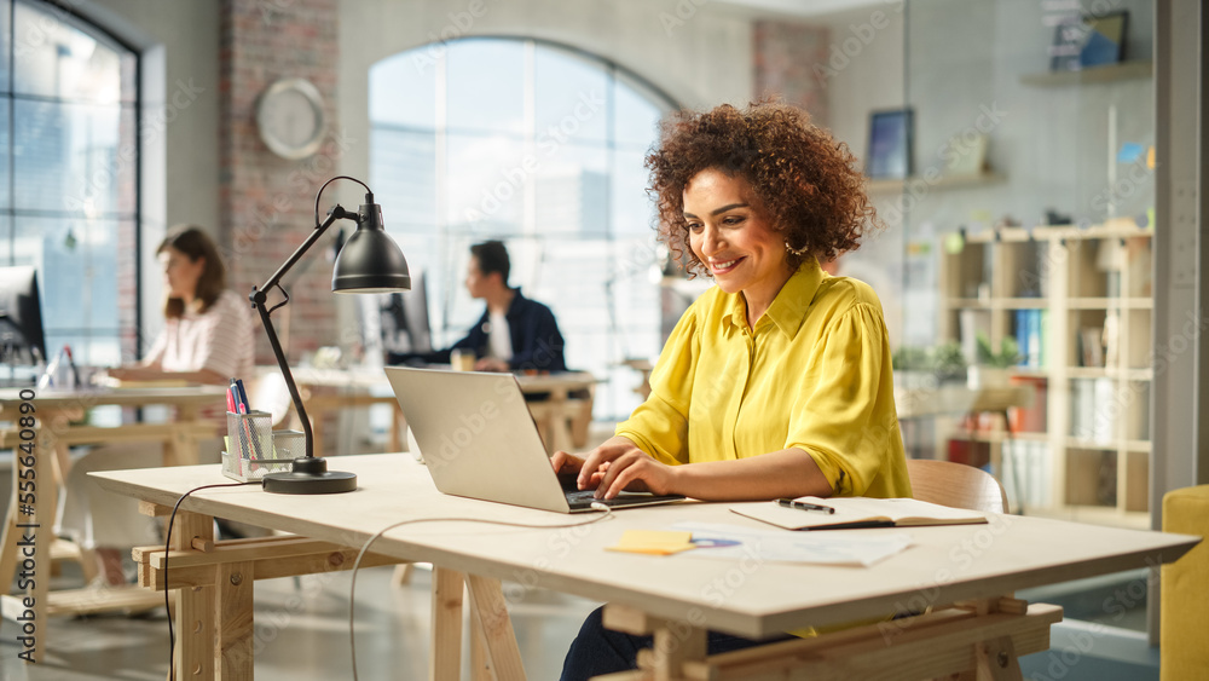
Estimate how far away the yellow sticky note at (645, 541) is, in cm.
128.4
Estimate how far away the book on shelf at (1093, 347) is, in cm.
370.1
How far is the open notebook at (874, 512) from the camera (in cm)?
146.7
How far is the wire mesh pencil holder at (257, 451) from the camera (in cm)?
190.6
